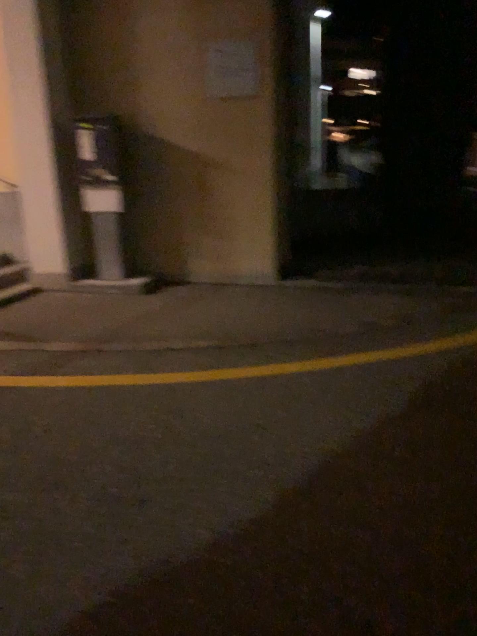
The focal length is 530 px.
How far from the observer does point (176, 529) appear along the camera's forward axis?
2135mm

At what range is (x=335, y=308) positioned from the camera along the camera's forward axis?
16.1 ft

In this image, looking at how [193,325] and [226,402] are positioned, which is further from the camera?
[193,325]

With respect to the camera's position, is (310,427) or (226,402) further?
(226,402)

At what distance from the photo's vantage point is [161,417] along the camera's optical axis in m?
3.03

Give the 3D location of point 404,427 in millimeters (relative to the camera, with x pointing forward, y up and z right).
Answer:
(2906, -638, 918)

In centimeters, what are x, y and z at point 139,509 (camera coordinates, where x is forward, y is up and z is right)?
(225, -84, -42)

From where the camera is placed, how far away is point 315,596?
182cm

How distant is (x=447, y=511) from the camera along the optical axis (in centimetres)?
223

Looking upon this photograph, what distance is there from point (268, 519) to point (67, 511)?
85 cm

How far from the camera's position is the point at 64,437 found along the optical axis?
9.21 ft

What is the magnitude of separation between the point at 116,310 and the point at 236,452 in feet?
8.40

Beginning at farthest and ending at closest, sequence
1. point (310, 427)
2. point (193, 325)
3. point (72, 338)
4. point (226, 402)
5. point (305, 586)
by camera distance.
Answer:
point (193, 325) → point (72, 338) → point (226, 402) → point (310, 427) → point (305, 586)

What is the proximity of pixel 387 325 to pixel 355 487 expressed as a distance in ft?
7.53

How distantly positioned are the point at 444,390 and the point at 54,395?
244 centimetres

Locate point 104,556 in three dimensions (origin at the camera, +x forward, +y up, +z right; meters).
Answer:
(1.99, -0.92, -0.50)

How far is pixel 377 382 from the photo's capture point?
3457 millimetres

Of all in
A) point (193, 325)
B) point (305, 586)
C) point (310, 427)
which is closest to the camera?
point (305, 586)

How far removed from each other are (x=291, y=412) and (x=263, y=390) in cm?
33

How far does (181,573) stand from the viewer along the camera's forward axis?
1.91m

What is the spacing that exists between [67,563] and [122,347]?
219cm

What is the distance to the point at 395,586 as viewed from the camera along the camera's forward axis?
185cm
